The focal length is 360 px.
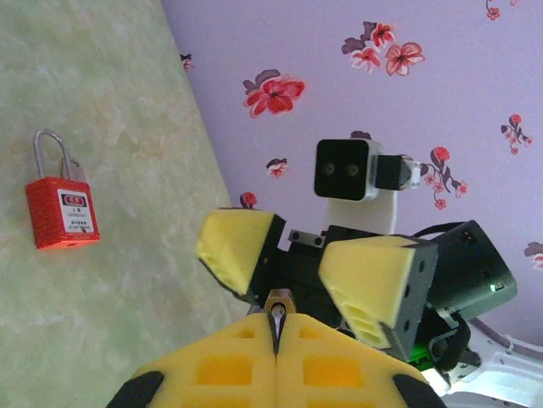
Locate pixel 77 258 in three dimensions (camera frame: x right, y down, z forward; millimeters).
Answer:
(-144, 40, 268)

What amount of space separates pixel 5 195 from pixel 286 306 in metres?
0.21

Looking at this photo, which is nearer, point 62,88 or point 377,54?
point 62,88

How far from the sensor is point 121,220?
1.092ft

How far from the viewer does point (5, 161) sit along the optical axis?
23.3cm

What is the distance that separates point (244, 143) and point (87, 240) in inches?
18.97

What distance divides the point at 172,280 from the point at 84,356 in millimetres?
146

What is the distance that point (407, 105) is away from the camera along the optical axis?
26.00 inches

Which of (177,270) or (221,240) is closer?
(221,240)

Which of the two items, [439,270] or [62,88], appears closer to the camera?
[439,270]

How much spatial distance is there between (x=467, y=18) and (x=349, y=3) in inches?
8.12

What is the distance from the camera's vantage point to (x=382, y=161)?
238mm

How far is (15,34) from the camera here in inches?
10.79

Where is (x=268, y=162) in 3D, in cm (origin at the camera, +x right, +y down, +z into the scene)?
(-0.5, -8.0, 70.9)

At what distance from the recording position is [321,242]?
250mm

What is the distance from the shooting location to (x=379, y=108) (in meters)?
0.67

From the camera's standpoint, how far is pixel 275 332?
80 millimetres
